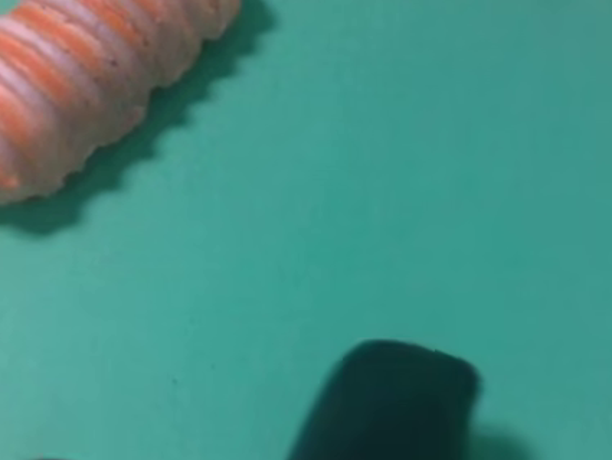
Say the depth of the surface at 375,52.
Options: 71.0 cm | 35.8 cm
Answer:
35.8 cm
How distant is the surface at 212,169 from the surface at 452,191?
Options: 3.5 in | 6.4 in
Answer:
3.5 in
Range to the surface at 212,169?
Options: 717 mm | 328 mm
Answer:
328 mm
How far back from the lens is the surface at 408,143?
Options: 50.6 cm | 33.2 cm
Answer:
33.2 cm
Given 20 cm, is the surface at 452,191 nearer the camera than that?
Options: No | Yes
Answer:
No
